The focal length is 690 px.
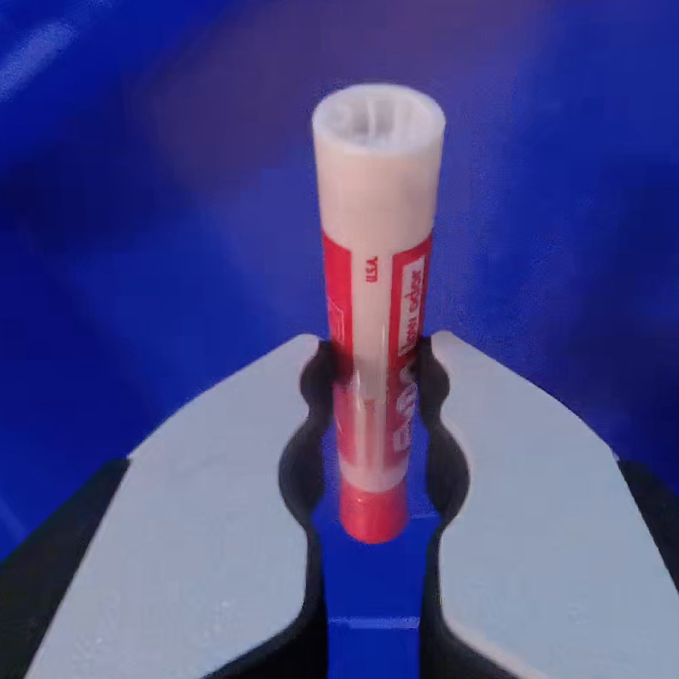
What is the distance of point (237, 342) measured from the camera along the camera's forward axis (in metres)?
0.26

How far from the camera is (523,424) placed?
9.9 centimetres

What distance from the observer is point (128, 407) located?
1.003ft

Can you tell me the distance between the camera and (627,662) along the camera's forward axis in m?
0.07

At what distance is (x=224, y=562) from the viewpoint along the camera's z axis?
0.08m

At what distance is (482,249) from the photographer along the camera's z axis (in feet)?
0.66

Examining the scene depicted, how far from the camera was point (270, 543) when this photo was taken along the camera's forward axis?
80mm

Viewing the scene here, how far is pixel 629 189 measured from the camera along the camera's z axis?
173mm

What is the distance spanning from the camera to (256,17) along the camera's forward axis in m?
0.20
